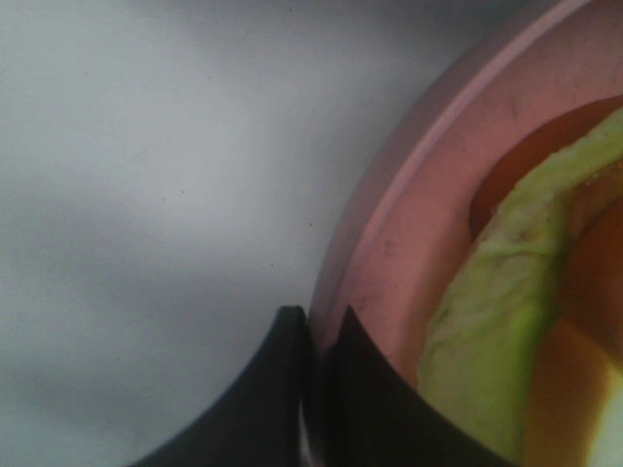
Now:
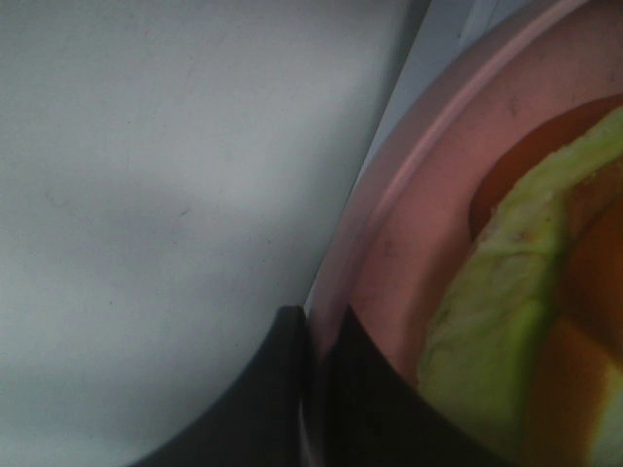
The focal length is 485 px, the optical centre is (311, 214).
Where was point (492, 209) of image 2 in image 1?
moved
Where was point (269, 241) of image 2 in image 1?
hidden
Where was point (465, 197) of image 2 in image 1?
moved
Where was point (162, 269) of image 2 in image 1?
hidden
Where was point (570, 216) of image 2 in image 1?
moved
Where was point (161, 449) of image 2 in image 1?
on the gripper
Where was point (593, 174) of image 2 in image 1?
moved
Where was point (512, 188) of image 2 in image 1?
moved
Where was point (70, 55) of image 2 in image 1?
[418, 66]
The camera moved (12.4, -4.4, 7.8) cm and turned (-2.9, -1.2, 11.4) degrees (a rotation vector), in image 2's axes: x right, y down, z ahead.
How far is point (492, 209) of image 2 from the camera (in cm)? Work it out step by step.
Match in image 1: it moved, so can't triangulate
Depth ≈ 11.8 cm
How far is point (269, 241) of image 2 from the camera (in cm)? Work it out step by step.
Match in image 1: hidden, so can't triangulate
Depth ≈ 20.9 cm
